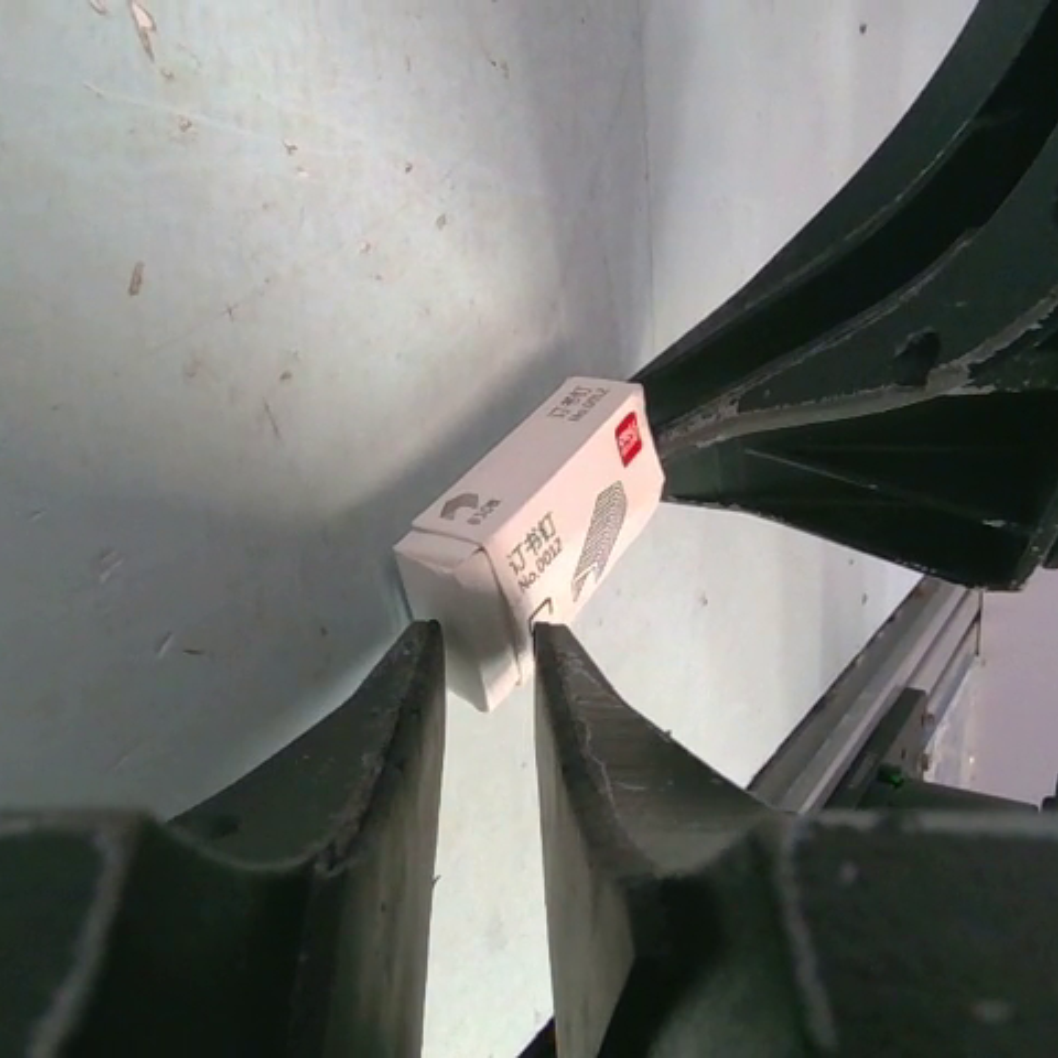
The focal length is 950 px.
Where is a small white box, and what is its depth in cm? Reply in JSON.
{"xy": [514, 545], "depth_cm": 14.7}
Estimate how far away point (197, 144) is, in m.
0.116
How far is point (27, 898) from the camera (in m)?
0.032
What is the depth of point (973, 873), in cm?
3.3
